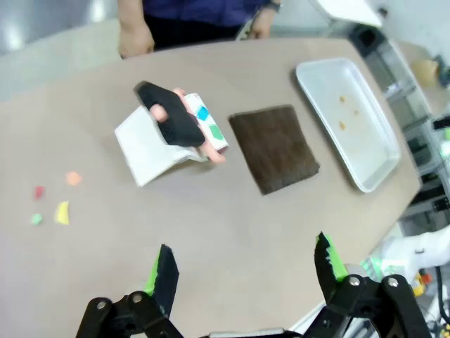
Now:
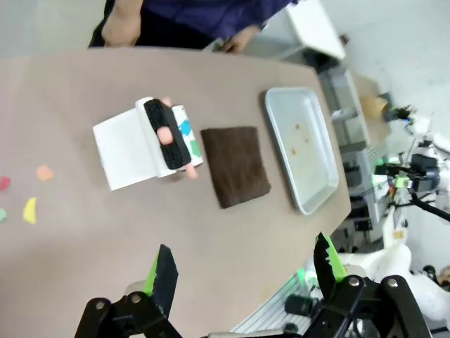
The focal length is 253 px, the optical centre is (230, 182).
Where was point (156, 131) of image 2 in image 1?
[150, 111]
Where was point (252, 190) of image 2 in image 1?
[297, 171]
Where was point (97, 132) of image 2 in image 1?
[118, 134]
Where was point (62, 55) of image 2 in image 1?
[78, 75]
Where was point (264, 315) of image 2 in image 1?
hidden
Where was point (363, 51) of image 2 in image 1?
[404, 20]
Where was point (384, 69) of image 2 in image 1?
[429, 34]
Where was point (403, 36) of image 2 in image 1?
out of view
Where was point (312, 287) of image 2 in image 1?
hidden
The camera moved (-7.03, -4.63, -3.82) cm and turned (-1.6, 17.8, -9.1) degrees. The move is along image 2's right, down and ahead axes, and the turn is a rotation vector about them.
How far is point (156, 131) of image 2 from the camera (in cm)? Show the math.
In image 1: (150, 111)
Lens distortion: small
With the camera's turn undone = (150, 111) rotated by (1.6, -17.8, 9.1) degrees = (66, 70)
Shift in x = 66 - 156 = -90 px
Pixels from centre = 66 - 230 = -164 px
Depth = (focal length * move right - pixels from centre * move ahead) / shift = (253 * (-7.03) - (-164) * (-3.82)) / (-90) = (-1778.59 - 626.48) / (-90) = -2405.07 / (-90) = 26.7 cm
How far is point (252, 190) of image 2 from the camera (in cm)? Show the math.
In image 1: (297, 171)
Lens distortion: small
With the camera's turn undone = (297, 171) rotated by (1.6, -17.8, 9.1) degrees = (219, 169)
Shift in x = 219 - 252 = -33 px
Pixels from centre = 219 - 230 = -11 px
Depth = (focal length * move right - pixels from centre * move ahead) / shift = (253 * (-7.03) - (-11) * (-3.82)) / (-33) = (-1778.59 - 42.02) / (-33) = -1820.61 / (-33) = 55.2 cm
